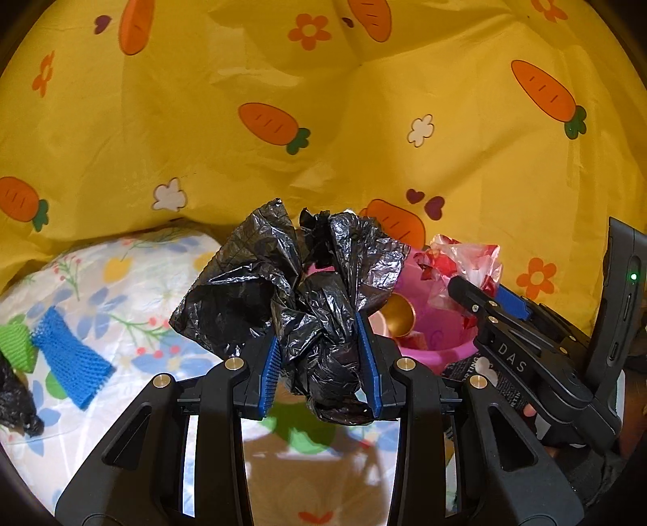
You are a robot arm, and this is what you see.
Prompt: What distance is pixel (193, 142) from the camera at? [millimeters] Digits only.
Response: 346

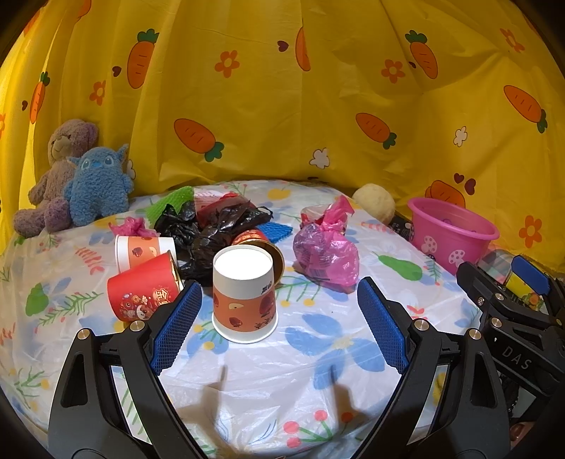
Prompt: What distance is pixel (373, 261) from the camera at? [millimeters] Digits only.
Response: 331

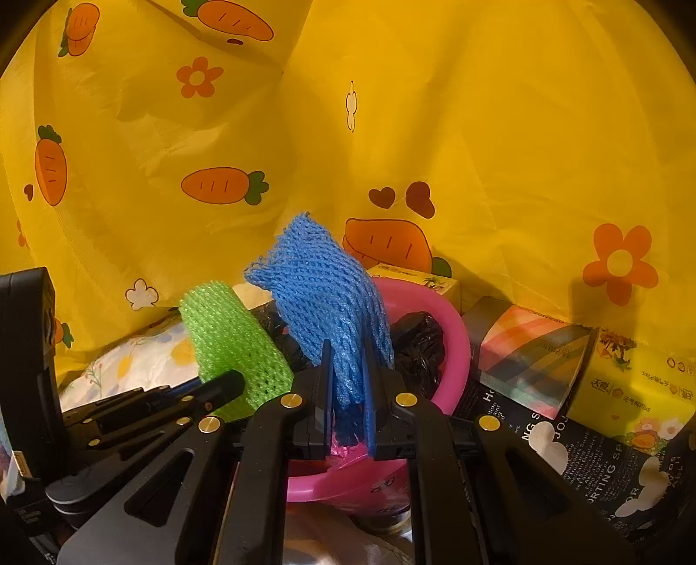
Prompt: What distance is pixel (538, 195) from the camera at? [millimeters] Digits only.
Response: 192

